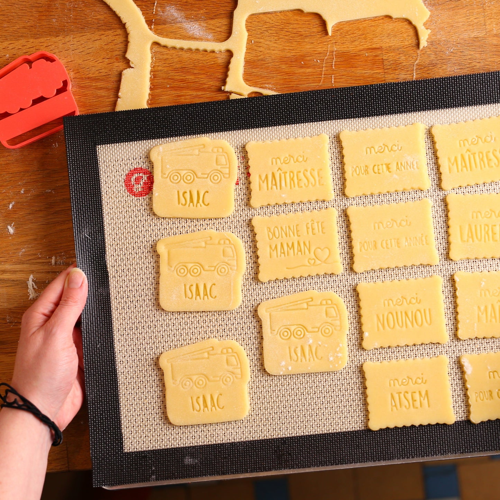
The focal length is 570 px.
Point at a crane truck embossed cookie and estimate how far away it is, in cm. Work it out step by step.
Pixel: (206, 382)
Edges: (166, 398), (248, 365)
Size in pixels = √((248 − 166)² + (398 − 365)²) = 88 px
Real size ≈ 7.1 cm
Depth = focal length × real size / size in pixels = 570 × 7.1 / 88 = 46.0 cm
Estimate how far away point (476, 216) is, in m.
0.46
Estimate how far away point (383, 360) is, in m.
0.46
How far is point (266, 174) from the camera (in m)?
0.47
